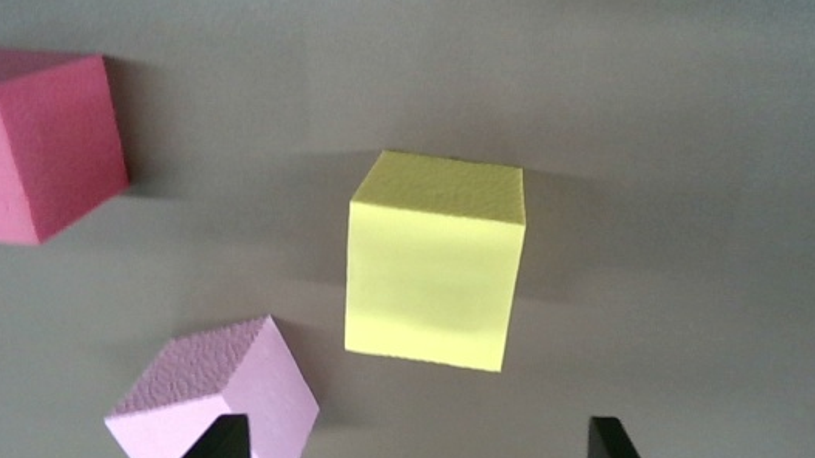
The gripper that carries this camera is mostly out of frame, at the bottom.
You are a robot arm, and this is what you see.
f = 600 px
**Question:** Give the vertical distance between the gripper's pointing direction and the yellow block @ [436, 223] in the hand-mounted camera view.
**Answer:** 5.9 cm up

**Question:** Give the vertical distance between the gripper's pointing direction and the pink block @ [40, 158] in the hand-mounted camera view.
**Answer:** 8.2 cm up

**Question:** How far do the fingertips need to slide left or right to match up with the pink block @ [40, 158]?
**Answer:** 14.3 cm left

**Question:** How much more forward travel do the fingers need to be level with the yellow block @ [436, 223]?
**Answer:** 4.6 cm

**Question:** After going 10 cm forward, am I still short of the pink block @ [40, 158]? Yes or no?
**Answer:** No

